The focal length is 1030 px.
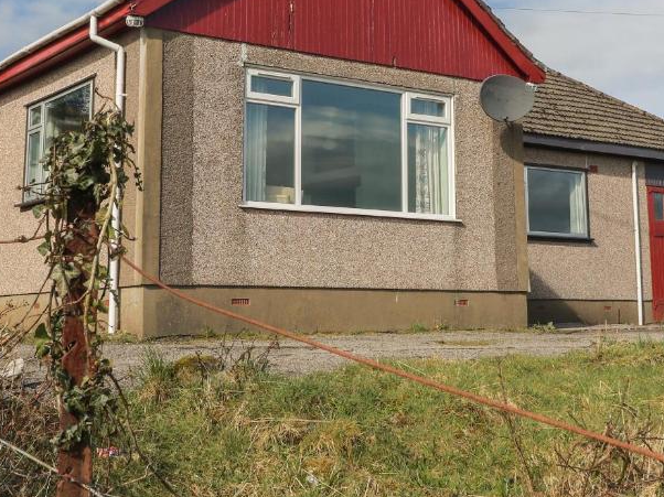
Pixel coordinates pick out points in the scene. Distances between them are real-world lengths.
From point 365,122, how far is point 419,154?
83cm

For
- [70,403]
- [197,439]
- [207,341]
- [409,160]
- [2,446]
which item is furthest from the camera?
[409,160]

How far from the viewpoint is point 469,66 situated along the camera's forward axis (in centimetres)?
1237

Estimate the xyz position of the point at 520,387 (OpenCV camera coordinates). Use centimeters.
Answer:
(115, 85, 632)

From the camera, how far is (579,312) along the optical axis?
14.4 m

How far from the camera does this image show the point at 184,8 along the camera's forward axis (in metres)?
10.2

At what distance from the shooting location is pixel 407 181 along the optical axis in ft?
38.5

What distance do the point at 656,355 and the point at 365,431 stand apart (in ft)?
11.6

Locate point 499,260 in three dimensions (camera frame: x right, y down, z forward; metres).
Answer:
(2.01, 0.14, 12.34)

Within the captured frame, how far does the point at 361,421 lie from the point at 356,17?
23.0 ft

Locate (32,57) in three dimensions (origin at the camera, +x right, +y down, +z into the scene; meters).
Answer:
(-3.40, -2.17, 11.64)

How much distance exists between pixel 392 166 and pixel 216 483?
735 cm

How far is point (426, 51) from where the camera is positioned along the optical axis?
473 inches

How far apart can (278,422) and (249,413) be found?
20cm

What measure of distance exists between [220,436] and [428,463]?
1.02 m

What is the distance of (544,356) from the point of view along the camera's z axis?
313 inches

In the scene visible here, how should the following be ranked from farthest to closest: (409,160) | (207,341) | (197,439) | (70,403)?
(409,160) → (207,341) → (197,439) → (70,403)

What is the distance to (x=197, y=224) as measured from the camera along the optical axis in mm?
10112

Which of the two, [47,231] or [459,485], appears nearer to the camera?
[47,231]

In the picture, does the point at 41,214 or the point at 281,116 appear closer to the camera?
the point at 41,214

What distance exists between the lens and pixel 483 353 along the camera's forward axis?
8.35 metres

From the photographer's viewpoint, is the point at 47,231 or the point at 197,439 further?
the point at 197,439

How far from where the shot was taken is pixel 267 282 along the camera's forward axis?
34.4 ft
